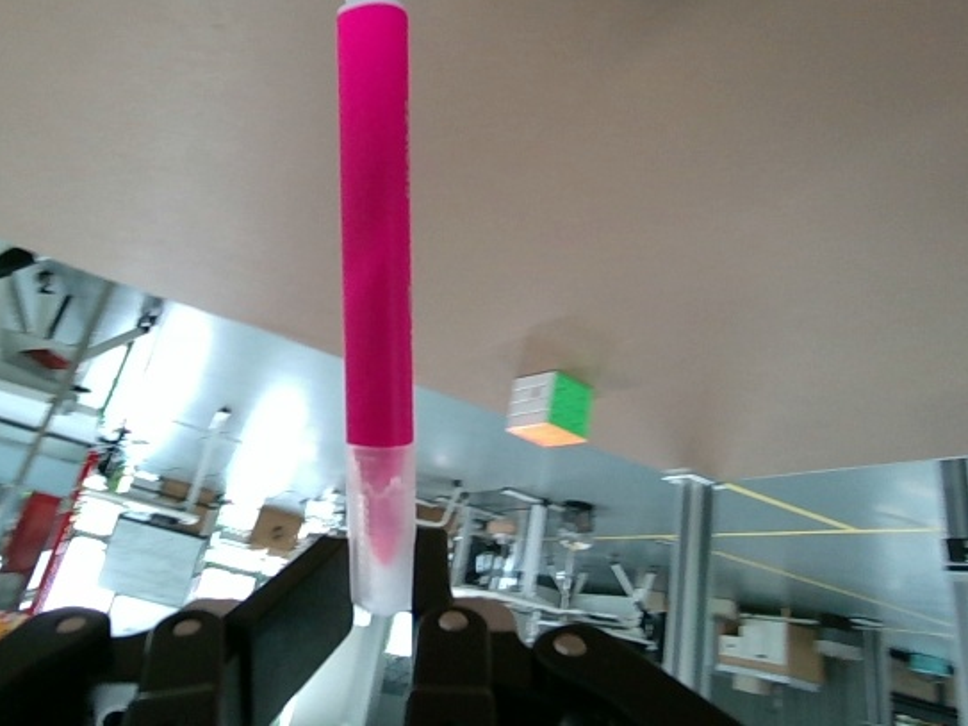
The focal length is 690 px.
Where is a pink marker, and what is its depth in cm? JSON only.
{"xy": [369, 20], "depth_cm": 13.7}
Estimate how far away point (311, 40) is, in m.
0.35
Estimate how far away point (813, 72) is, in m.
0.31
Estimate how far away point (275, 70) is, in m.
0.38
